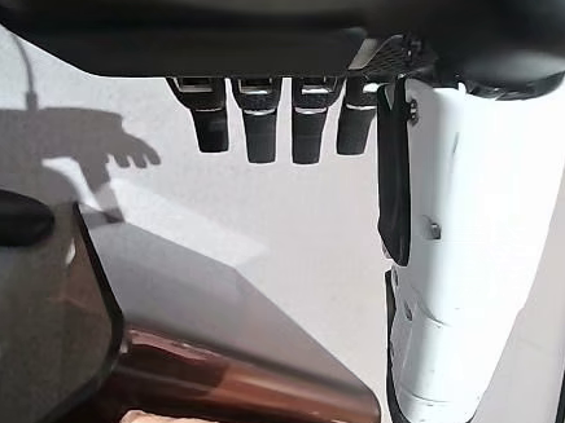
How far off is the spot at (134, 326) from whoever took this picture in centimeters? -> 25.9 centimeters
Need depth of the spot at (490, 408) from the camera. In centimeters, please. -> 141.9 centimeters
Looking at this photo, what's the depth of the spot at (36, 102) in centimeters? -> 51.1 centimeters
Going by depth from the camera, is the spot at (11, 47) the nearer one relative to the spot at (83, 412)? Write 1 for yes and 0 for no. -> 0
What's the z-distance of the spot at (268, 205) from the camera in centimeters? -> 74.6 centimeters
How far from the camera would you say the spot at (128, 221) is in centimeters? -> 60.3 centimeters
